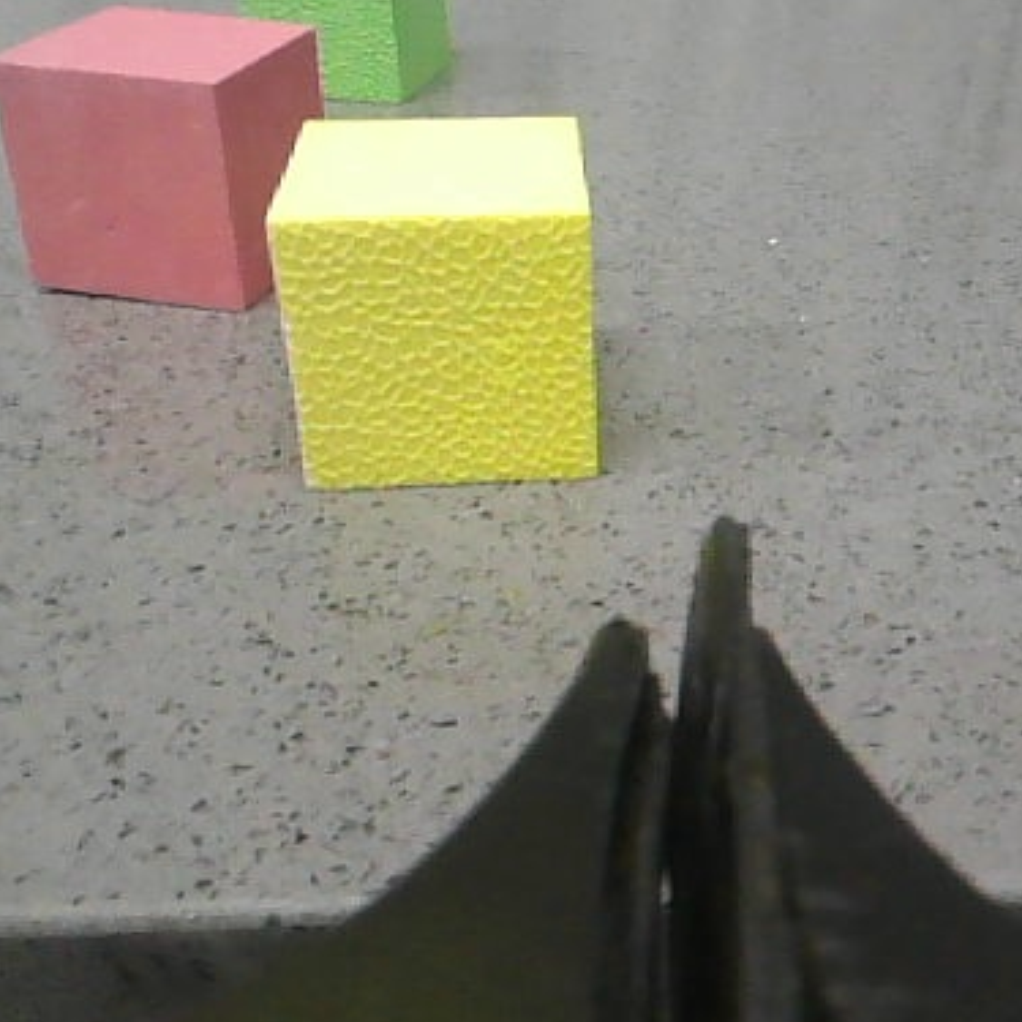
**Question:** To bring the red-pink cube at <153, 121> to the yellow cube at <431, 238>, should the robot move it toward the left or the right side of the image?
**Answer:** right

**Question:** Does the yellow cube at <431, 238> measure over 130 mm across? Answer yes or no.
**Answer:** no

